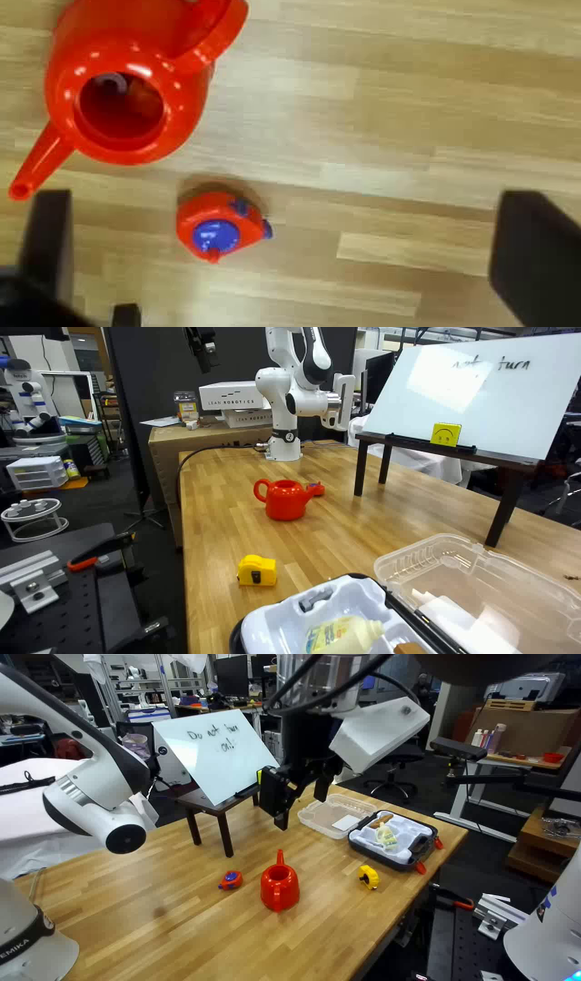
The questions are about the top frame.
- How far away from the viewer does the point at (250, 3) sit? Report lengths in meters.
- 0.515 m.
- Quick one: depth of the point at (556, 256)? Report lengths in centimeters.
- 14.9 cm.
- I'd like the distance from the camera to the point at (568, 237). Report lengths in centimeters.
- 14.6 cm.
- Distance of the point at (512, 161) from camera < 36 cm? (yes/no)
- No.
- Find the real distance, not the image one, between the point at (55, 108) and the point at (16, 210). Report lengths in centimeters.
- 18.1 cm.
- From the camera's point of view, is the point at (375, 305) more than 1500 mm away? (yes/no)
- No.
